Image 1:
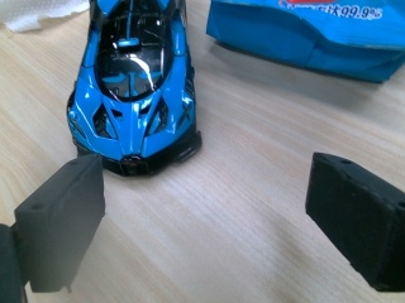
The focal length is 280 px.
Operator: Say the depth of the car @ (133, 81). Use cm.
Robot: 14.4
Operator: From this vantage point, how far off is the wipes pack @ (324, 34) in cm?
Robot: 14.1
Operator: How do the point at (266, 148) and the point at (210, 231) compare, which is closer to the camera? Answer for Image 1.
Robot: point at (210, 231)
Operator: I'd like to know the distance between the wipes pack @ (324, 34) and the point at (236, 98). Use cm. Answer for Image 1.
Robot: 5.5
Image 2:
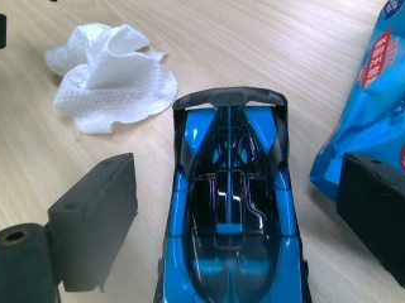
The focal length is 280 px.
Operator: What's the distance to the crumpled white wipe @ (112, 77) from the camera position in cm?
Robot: 20.6
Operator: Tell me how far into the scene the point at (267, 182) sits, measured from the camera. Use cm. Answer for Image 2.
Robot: 13.7
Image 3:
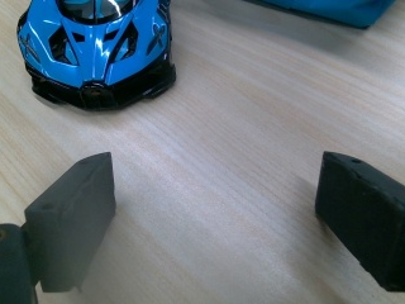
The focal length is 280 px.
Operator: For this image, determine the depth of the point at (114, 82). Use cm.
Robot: 11.4
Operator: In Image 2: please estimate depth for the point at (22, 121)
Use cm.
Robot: 22.4
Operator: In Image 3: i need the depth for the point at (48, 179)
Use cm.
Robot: 10.9
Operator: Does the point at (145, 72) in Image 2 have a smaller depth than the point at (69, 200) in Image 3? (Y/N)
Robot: N
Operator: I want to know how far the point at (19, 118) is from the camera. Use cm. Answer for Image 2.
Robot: 22.7
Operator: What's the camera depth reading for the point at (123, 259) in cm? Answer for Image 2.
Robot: 15.4
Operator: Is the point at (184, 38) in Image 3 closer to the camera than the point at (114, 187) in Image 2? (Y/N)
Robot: N
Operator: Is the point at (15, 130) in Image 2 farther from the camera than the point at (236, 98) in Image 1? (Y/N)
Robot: Y
